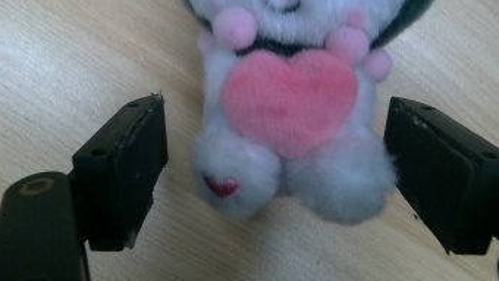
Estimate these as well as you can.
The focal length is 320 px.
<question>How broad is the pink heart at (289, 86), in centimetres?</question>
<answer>2.7cm.</answer>
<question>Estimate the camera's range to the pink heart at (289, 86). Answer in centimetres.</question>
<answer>6.9cm.</answer>
